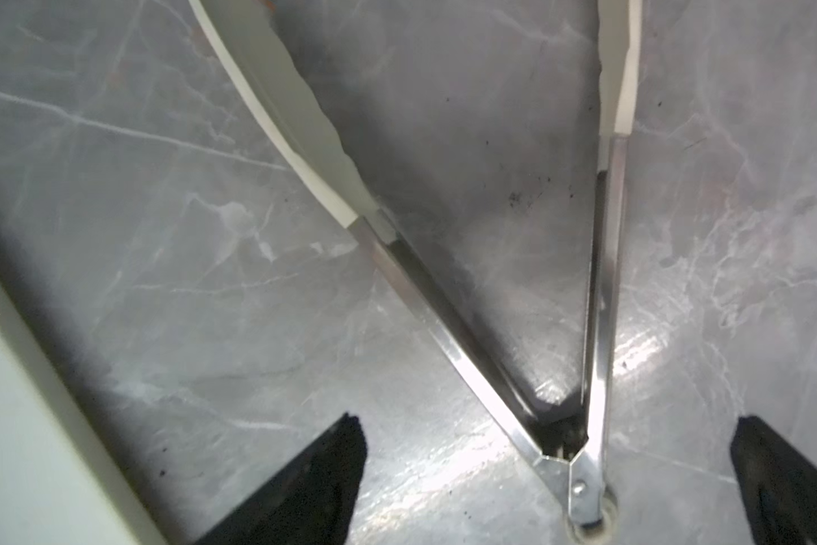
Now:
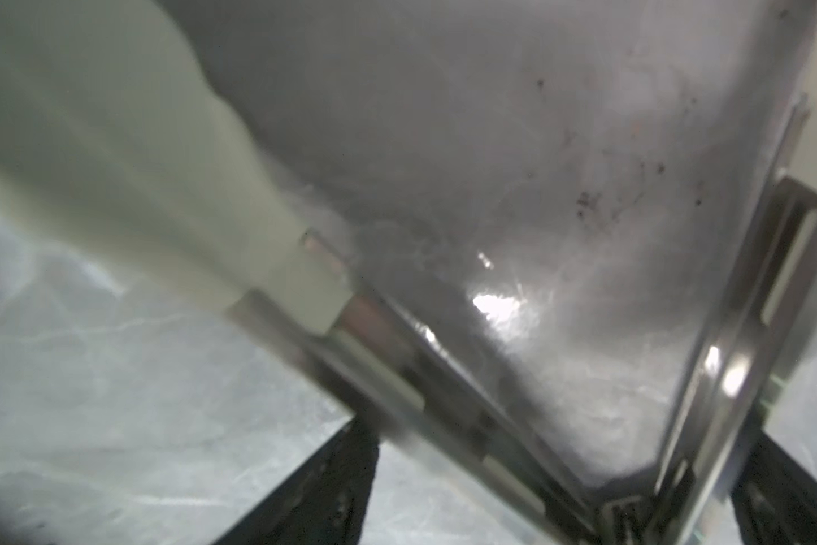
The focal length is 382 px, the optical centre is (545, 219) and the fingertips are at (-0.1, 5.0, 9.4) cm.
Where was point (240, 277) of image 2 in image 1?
[357, 210]
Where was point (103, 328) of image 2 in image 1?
[256, 283]
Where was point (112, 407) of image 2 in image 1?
[244, 340]
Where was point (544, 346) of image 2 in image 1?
[499, 289]
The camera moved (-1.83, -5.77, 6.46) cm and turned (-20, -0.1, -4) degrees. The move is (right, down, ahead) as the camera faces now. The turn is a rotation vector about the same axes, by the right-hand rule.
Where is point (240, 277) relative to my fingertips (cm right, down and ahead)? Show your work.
Same point in image 1: (357, 210)
Lens distortion: small
Corrected for the turn = (357, 210) rotated by (20, 0.1, 4) degrees = (349, 55)
Disparity in y = 55 − 277 = -222 px
Pixels from centre = 55 − 219 = -164 px
Depth = (focal length × move down − pixels from centre × move ahead) / disparity = (382 × (-5.77) − (-164) × 6.46) / (-222) = (-2204.14 − (-1059.44)) / (-222) = -1144.7 / (-222) = 5.2 cm
Right of the camera = (x − centre x) × depth / focal length = (240 − 545) × 5.2 / 382 = -4.2 cm
Down from the camera = (y − centre y) × depth / focal length = (277 − 219) × 5.2 / 382 = 0.8 cm
From the fingertips = (right, down, depth) − fingertips = (-4.2, 0.8, 5.2) − (-0.1, 5.0, 9.4) = (-4.1, -4.2, -4.2) cm
Would closing now pinch that exact spot? no
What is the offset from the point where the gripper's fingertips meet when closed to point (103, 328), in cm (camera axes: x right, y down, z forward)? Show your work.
Same point in image 1: (256, 283)
Lens distortion: small
Corrected for the turn = (256, 283) rotated by (20, 0.1, 4) degrees = (254, 128)
Disparity in y = 128 − 328 = -200 px
Pixels from centre = 128 − 219 = -91 px
Depth = (focal length × move down − pixels from centre × move ahead) / disparity = (382 × (-5.77) − (-91) × 6.46) / (-200) = (-2204.14 − (-587.86)) / (-200) = -1616.28 / (-200) = 8.1 cm
Right of the camera = (x − centre x) × depth / focal length = (103 − 545) × 8.1 / 382 = -9.4 cm
Down from the camera = (y − centre y) × depth / focal length = (328 − 219) × 8.1 / 382 = 2.3 cm
From the fingertips = (right, down, depth) − fingertips = (-9.4, 2.3, 8.1) − (-0.1, 5.0, 9.4) = (-9.3, -2.7, -1.3) cm
Would closing now pinch that exact spot? no
